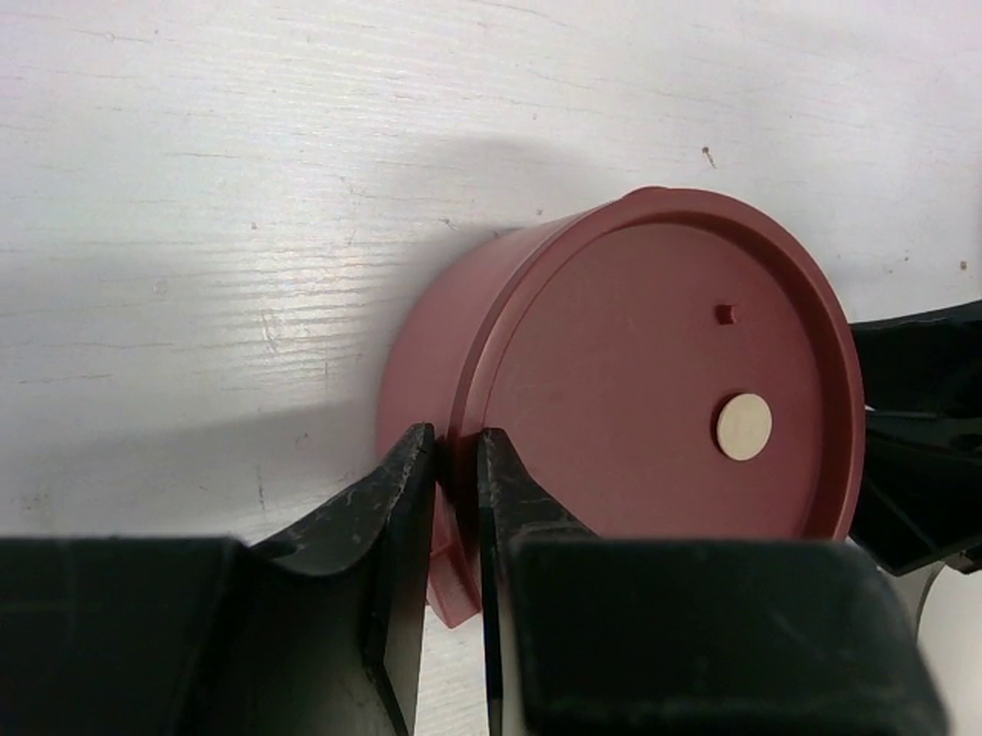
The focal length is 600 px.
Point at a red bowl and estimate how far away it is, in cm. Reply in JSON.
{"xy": [599, 333], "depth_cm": 16.2}
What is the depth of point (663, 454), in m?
0.17
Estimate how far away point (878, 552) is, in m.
0.22
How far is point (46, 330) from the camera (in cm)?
15.9
